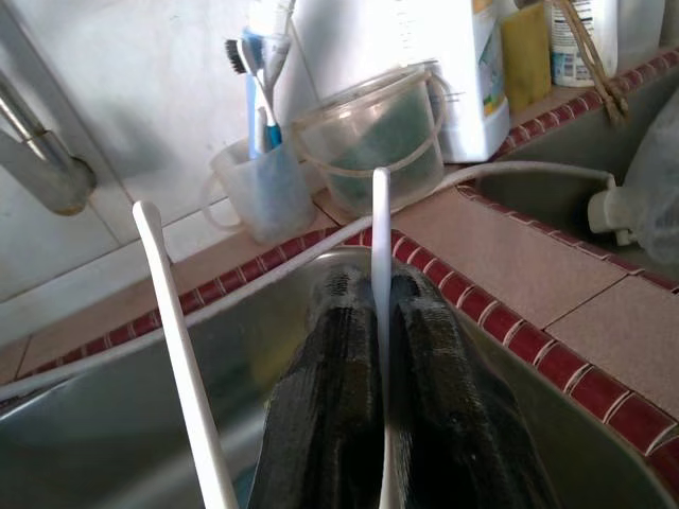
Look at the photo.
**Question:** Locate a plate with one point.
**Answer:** The camera can't see the plate from here.

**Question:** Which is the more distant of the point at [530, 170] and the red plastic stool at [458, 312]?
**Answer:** I can't find the red plastic stool in this picture.

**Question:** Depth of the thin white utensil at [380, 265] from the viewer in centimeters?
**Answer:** 9.2 cm

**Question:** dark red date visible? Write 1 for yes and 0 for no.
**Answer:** 0

